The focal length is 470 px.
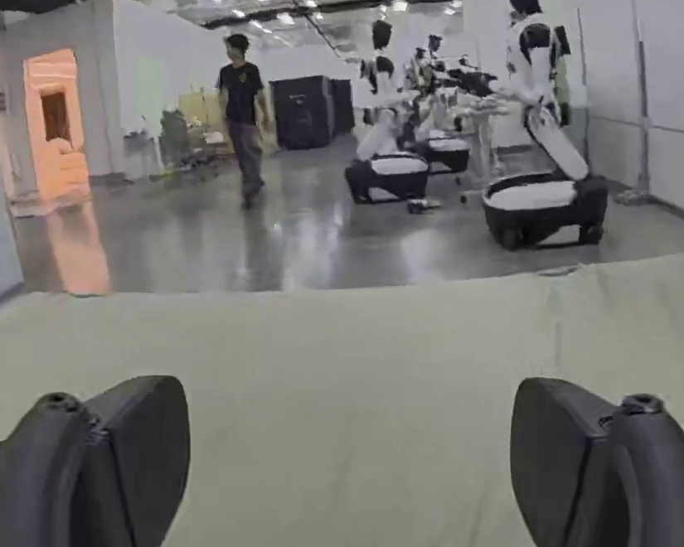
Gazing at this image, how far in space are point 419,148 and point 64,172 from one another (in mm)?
5956

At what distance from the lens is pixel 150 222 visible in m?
4.29

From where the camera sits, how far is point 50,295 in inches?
50.11

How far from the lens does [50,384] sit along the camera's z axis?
2.659 feet

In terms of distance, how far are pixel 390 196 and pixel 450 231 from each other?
98.5 cm

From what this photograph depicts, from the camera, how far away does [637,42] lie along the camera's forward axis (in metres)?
2.60

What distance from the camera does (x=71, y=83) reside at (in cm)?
637.4

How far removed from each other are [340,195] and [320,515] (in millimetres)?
4147

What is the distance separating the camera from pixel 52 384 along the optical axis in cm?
81.0

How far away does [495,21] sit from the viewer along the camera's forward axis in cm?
502.8

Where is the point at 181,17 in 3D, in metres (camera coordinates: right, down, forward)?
(-2.914, -4.429, 7.177)

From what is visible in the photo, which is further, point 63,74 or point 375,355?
point 63,74

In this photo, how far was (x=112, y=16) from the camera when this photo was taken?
229.03 inches

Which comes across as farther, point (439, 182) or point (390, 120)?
point (439, 182)

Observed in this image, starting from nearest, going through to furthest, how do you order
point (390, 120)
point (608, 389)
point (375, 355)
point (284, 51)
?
point (608, 389)
point (375, 355)
point (390, 120)
point (284, 51)

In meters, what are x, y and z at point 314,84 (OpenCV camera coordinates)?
(-0.471, -3.123, 7.383)

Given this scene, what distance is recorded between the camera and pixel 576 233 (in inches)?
94.22

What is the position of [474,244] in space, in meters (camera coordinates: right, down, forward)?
(0.798, -0.163, 2.762)

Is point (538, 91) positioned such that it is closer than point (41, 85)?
Yes

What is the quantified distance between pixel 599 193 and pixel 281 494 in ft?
7.88

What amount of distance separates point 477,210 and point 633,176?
1255 millimetres

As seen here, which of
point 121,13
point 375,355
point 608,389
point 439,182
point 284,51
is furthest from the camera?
point 284,51

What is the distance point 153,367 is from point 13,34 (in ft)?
27.45
